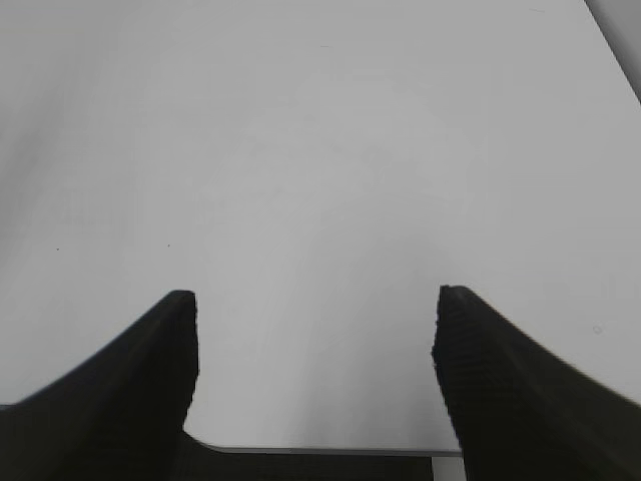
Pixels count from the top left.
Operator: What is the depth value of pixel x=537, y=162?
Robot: The camera is 45.8 centimetres from pixel x=537, y=162.
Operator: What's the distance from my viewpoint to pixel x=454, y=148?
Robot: Its depth is about 47.4 centimetres.
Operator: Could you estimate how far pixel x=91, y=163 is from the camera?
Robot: I'd estimate 48.1 centimetres.
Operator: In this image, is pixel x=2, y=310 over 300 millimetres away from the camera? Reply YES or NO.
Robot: YES
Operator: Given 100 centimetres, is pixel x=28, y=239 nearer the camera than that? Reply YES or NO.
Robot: YES
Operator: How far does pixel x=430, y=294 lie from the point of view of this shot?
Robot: Approximately 38.4 centimetres.
